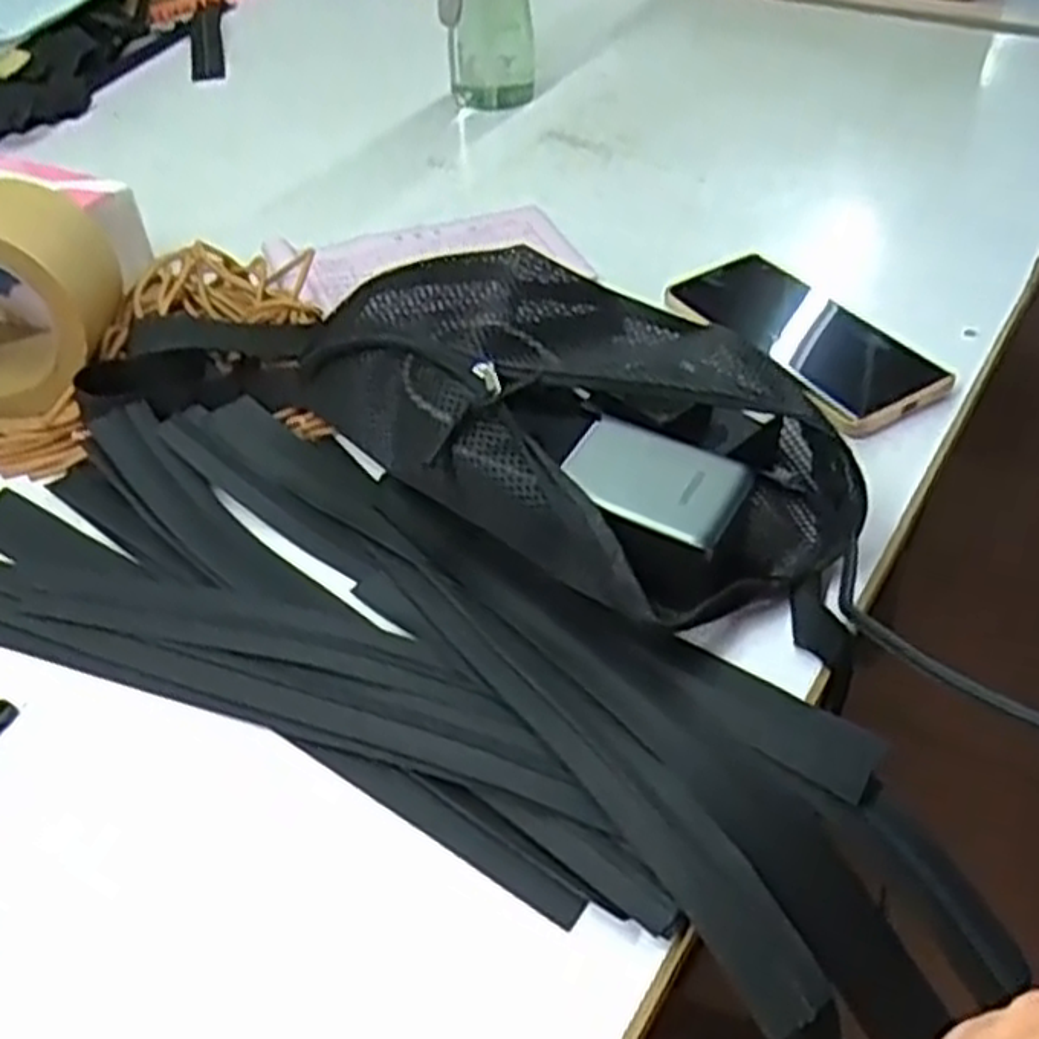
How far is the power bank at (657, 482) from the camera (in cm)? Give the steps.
Edge pixels: (572, 449), (736, 513)
Real size ≈ 7.6 cm
Size in pixels = sqrt((736 - 572)^2 + (513 - 449)^2) = 176 px
Focal length ≈ 1010 px
Distance = focal length * real size / size in pixels = 1010 * 7.6 / 176 = 43.6 cm
